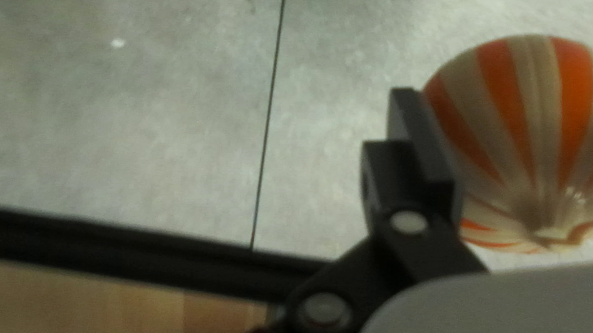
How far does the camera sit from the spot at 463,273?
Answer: ~0.104 m.
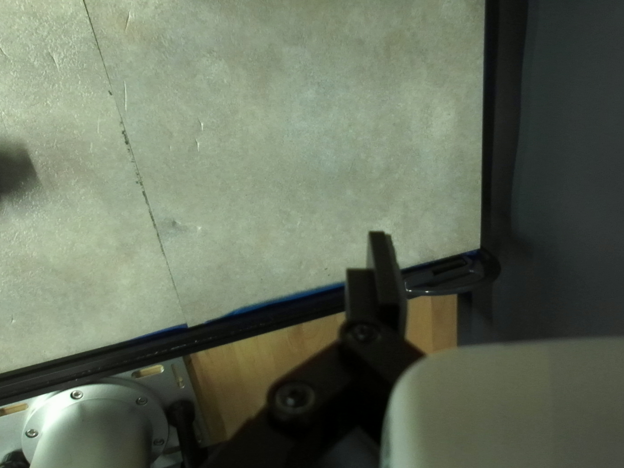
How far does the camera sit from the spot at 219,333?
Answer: ~0.435 m.
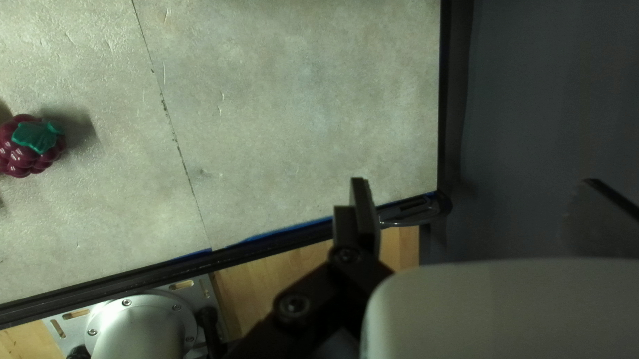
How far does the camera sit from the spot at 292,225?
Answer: ~0.449 m.
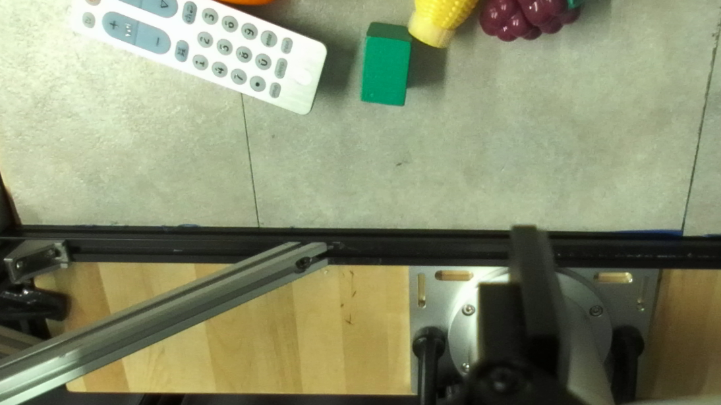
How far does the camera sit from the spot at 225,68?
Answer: ~0.445 m.
